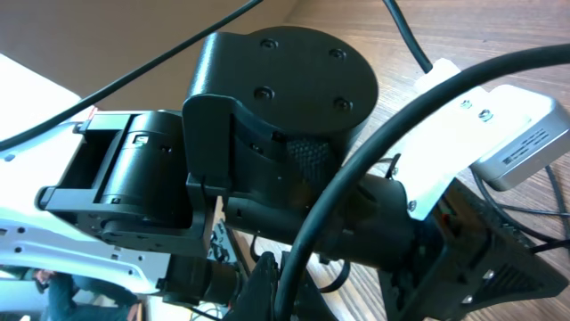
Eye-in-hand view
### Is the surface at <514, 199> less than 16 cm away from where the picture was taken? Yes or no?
No

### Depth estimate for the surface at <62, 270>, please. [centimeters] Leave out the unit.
29.3

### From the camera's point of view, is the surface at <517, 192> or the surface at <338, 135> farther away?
surface at <517, 192>

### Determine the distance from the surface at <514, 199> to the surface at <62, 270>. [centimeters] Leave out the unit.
46.9

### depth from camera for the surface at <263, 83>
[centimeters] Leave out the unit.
9.9

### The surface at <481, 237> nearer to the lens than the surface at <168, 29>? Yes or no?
Yes

